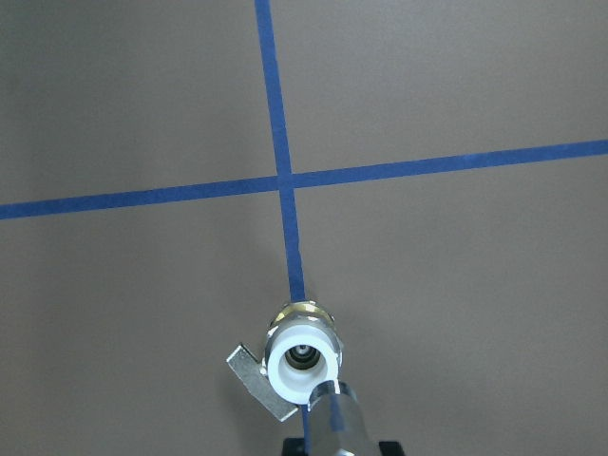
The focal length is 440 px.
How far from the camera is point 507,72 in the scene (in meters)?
0.297

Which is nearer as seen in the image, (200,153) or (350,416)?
(350,416)

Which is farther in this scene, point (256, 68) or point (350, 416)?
point (256, 68)

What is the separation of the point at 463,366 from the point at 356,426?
167 mm

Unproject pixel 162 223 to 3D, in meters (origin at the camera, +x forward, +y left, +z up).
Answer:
(0.297, 0.096, 0.002)

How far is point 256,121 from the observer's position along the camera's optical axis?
0.296 metres

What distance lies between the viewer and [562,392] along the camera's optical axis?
0.299 meters

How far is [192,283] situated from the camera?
297 mm

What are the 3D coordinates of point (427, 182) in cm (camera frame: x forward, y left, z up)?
(29.7, -8.3, 3.0)

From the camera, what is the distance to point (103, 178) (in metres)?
0.296

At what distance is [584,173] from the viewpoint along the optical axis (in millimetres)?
297

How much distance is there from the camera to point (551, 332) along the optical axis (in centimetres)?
29.9

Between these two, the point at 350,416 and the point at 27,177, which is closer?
the point at 350,416

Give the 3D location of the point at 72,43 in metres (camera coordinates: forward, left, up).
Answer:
(0.295, 0.157, 0.124)

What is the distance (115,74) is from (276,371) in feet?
0.738

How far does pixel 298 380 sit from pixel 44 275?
0.646ft

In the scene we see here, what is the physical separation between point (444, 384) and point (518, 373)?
51mm

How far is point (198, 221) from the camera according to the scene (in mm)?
297

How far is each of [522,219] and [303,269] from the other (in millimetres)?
152

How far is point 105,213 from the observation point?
0.297 m

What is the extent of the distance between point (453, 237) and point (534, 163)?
0.074m
